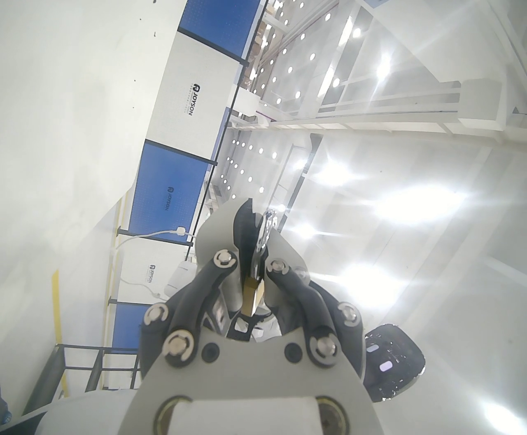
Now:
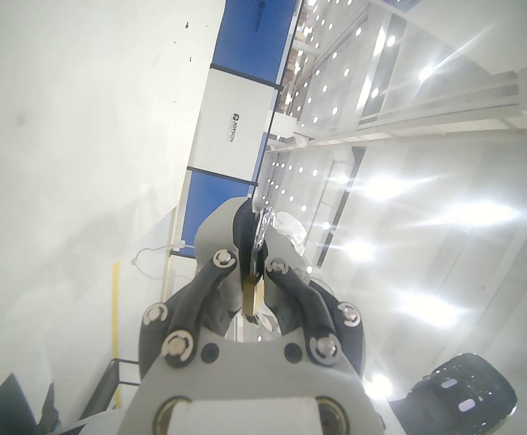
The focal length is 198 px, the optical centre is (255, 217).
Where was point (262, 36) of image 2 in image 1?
[231, 3]
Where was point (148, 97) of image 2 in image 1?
[110, 80]
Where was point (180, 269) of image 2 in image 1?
[129, 250]
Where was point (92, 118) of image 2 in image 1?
[54, 112]
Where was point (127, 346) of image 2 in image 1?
[71, 331]
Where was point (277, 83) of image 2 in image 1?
[243, 57]
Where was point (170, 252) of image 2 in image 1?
[118, 231]
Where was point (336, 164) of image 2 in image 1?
[295, 149]
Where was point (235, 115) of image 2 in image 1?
[196, 86]
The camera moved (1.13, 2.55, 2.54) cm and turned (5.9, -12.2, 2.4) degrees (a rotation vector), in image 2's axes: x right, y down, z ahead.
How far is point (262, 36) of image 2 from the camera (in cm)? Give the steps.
Match in image 1: (231, 3)
Lens distortion: too large to triangulate
Estimated depth ~ 236.9 cm
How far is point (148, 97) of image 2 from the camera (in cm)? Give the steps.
Match in image 1: (110, 80)
Lens distortion: too large to triangulate
Estimated depth ~ 27.1 cm
